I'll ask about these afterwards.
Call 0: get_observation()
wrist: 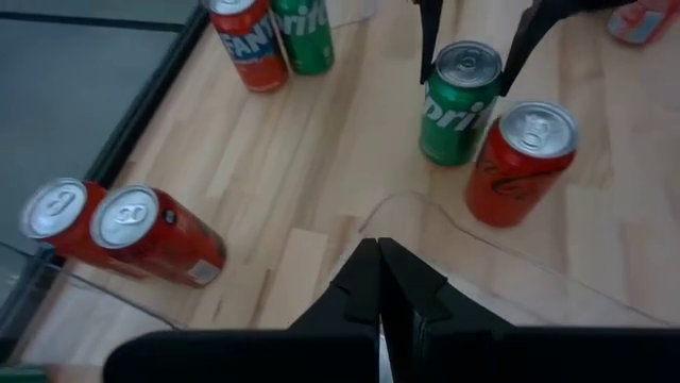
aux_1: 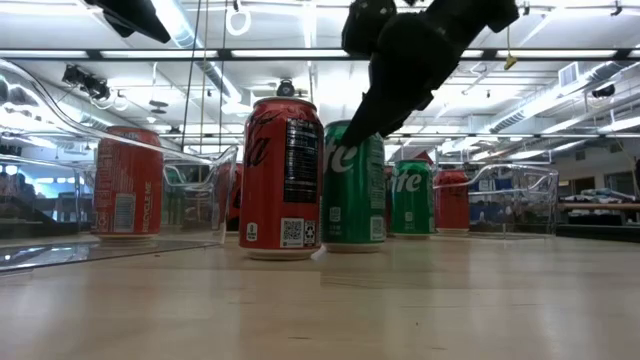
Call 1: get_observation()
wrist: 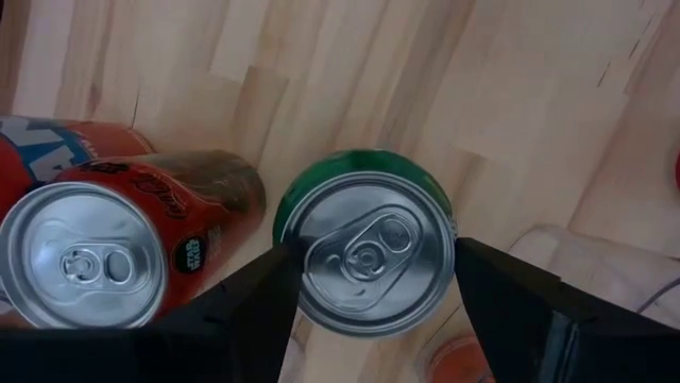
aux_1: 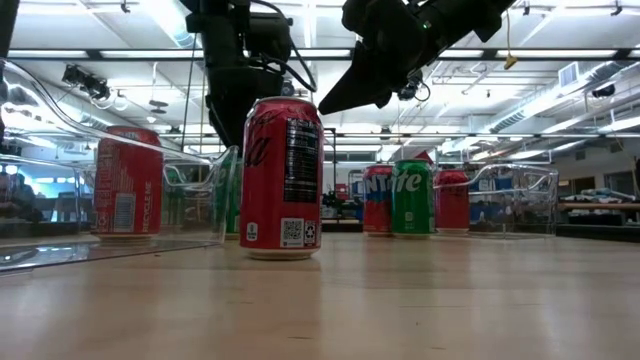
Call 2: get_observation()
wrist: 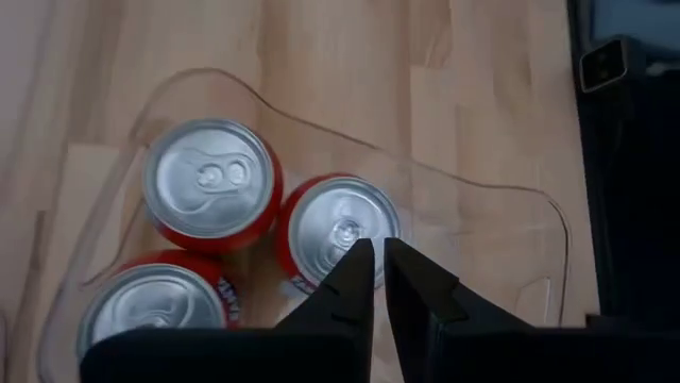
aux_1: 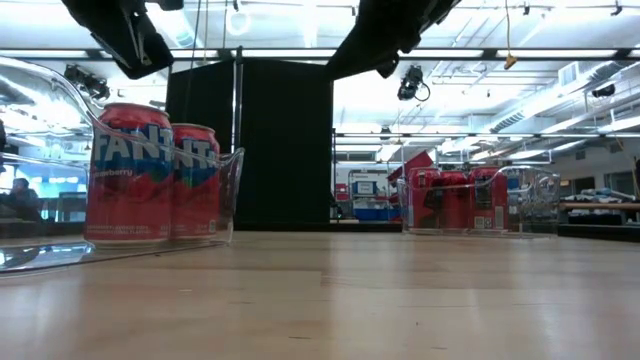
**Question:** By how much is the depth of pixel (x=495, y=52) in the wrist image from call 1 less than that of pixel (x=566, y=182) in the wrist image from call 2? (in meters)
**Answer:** 0.145

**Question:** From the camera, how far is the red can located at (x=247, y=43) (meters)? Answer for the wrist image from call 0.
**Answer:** 0.395

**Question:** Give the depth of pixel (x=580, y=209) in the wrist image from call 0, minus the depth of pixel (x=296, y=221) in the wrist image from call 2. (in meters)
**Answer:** 0.189

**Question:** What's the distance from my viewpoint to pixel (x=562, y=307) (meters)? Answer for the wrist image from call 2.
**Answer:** 0.329

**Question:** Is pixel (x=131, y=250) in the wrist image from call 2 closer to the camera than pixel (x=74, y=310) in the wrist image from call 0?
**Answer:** Yep.

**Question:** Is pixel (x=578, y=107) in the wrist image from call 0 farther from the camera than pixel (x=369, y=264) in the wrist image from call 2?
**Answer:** Yep.

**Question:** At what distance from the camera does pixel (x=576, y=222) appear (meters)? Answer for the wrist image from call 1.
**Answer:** 0.229

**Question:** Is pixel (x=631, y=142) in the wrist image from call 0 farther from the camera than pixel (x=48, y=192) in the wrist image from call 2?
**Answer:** Yep.

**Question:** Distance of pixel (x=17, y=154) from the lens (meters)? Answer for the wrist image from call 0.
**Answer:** 1.723

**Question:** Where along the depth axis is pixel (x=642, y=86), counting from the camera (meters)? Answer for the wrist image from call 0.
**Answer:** 0.403

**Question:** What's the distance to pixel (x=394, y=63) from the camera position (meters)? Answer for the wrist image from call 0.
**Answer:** 0.470

